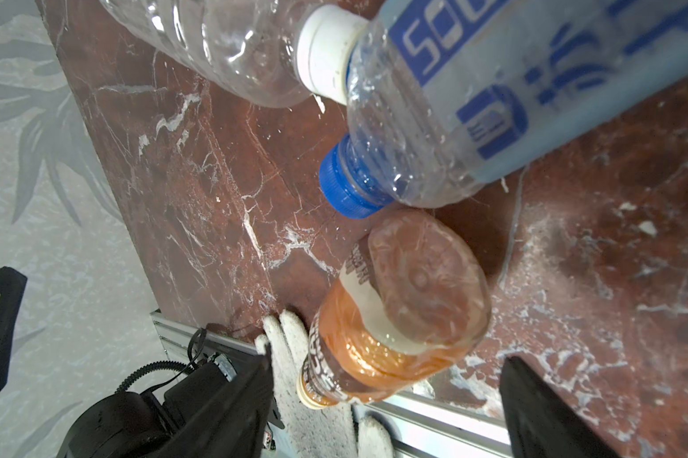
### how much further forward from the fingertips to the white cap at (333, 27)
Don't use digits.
six centimetres

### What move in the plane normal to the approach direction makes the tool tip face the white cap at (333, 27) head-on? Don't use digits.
left: two centimetres and up: nine centimetres

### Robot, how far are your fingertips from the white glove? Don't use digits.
twenty-two centimetres

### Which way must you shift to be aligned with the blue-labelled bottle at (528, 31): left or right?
right

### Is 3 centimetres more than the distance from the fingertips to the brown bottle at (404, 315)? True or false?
true

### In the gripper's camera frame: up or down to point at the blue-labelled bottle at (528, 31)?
up

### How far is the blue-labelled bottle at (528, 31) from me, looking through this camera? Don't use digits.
six centimetres

